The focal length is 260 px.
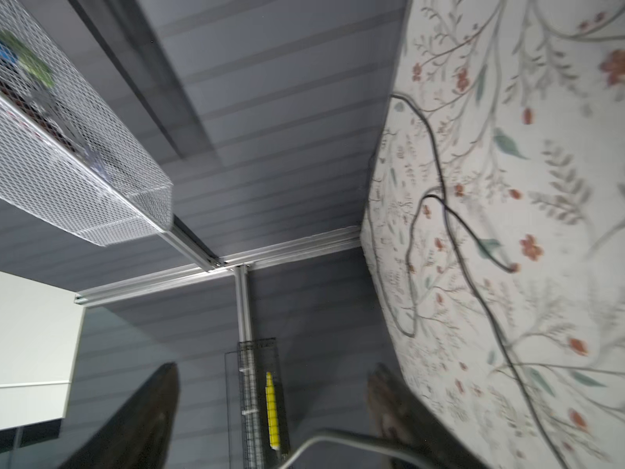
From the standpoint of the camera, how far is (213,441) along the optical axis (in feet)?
2.076

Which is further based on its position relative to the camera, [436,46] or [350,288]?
[350,288]

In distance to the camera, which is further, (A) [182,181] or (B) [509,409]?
(A) [182,181]

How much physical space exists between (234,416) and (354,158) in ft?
2.124

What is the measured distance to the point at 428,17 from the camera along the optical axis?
25.4 centimetres

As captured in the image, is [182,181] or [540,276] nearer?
[540,276]

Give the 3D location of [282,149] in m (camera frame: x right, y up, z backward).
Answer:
(-0.058, 0.143, -0.467)

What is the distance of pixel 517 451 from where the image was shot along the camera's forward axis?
0.282 m

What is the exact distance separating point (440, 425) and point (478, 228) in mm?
226

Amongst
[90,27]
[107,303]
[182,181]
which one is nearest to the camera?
[90,27]

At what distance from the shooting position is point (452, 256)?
12.31 inches

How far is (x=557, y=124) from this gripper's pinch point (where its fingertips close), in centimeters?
20.1

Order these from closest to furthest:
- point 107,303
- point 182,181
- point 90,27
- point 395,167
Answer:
point 90,27
point 395,167
point 182,181
point 107,303

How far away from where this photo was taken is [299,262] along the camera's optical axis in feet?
2.644

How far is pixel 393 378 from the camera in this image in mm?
86

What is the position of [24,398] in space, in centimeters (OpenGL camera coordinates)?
(-174.3, -93.3, -136.7)

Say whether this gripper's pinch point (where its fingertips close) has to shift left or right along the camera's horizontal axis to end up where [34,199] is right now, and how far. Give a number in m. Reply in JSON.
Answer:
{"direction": "left", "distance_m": 0.287}

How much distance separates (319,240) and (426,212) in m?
0.475

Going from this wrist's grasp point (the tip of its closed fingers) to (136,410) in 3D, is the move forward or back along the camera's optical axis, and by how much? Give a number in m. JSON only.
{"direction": "back", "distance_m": 0.028}

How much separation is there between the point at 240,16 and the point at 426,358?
520 mm

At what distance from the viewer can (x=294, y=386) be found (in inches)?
26.63

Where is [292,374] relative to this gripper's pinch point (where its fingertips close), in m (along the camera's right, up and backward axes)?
(-0.042, -0.290, -0.593)

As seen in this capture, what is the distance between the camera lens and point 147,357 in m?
0.713

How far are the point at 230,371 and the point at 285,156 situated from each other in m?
0.554

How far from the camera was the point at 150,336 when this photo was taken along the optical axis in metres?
0.737

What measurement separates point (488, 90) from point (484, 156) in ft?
0.149

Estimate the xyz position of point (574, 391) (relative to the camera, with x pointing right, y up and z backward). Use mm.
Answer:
(170, -97, -205)
